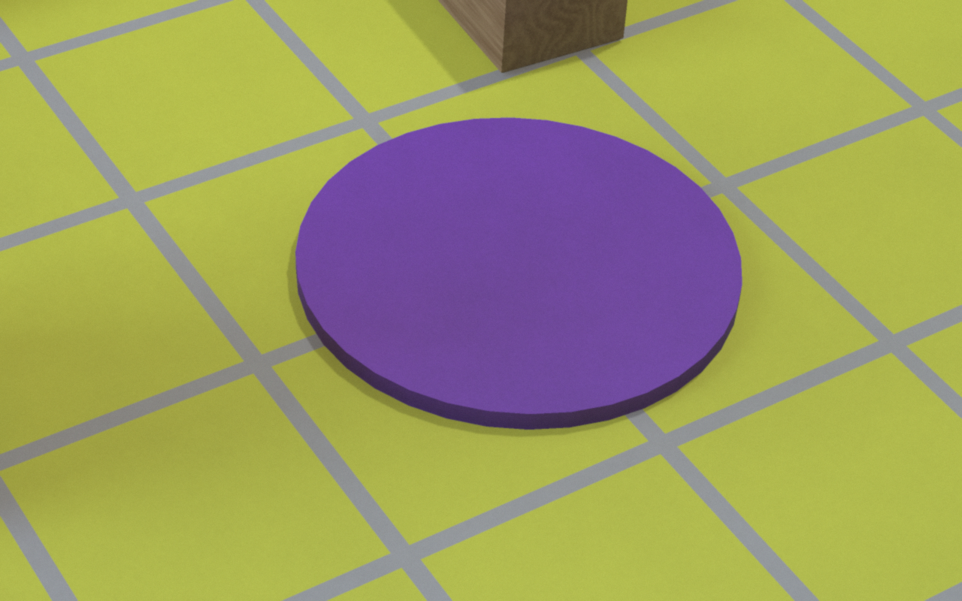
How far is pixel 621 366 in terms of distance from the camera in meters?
0.40

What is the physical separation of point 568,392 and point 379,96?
3.85 inches

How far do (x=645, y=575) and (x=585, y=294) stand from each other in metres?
0.07

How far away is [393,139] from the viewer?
0.45m

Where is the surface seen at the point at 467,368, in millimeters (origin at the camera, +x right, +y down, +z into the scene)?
(-2, 12, 400)

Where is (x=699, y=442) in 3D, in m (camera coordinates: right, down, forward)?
(0.039, 0.025, 0.395)

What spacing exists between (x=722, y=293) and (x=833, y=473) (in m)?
0.04

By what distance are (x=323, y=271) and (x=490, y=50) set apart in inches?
3.15

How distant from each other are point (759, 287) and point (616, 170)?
40 millimetres

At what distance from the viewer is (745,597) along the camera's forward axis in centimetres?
36.9

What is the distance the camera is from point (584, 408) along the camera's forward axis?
0.39m

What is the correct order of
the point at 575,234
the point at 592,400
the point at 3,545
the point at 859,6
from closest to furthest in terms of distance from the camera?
the point at 3,545 → the point at 592,400 → the point at 575,234 → the point at 859,6

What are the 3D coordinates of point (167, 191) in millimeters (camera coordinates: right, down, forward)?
(-62, -22, 439)

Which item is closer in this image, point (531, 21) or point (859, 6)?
point (531, 21)

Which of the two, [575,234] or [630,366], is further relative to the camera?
[575,234]

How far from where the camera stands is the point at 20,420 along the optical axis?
1.283 feet

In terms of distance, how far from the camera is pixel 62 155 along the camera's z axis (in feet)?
1.46

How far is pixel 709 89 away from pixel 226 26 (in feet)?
0.35

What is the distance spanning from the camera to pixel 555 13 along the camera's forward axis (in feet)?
1.54

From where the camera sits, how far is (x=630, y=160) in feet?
1.47

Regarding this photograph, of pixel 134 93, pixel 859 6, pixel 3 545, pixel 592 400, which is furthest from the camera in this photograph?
pixel 859 6

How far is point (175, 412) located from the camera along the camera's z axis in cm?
39.4

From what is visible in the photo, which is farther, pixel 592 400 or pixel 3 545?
pixel 592 400
